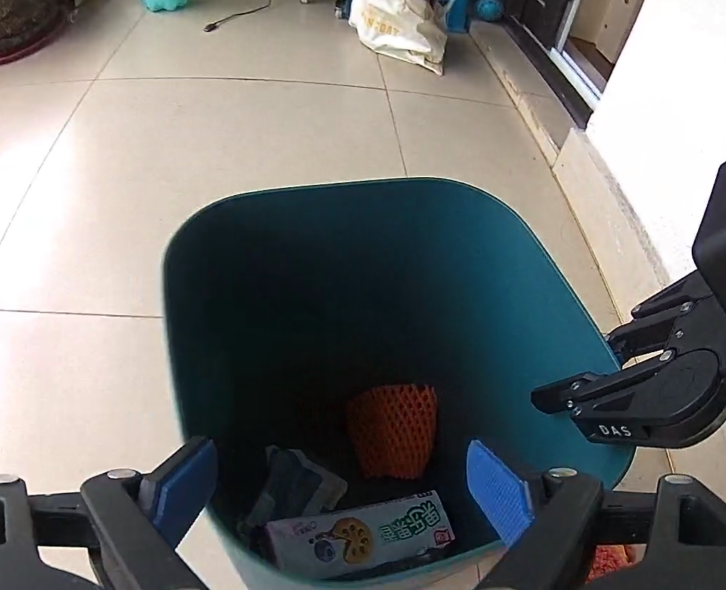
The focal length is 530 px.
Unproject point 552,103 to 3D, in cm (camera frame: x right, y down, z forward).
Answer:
(39.2, -39.6, 99.9)

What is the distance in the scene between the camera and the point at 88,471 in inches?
17.08

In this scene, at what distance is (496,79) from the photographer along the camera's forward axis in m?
1.111

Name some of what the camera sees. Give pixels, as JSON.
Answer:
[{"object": "snack wrapper", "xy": [360, 535]}, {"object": "orange foam net", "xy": [393, 431]}, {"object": "teal bin", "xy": [556, 342]}]

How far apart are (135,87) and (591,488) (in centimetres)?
101.7

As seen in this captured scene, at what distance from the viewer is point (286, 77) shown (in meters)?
0.968

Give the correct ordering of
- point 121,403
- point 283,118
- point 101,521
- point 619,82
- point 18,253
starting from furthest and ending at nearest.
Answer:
point 283,118, point 619,82, point 18,253, point 121,403, point 101,521

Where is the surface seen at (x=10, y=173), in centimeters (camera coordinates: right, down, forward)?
(-55.0, -19.6, 68.3)

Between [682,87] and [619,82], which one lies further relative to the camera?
[619,82]

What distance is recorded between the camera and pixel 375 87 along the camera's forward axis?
0.994 m

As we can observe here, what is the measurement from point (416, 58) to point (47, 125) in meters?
0.762

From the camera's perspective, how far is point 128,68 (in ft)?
3.040

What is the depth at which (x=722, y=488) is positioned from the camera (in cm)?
45.5

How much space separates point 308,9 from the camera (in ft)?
4.010

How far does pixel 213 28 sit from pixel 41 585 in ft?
4.129

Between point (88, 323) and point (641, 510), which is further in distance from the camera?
point (88, 323)

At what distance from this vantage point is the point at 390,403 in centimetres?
46.0

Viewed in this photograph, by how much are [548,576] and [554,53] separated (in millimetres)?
1277
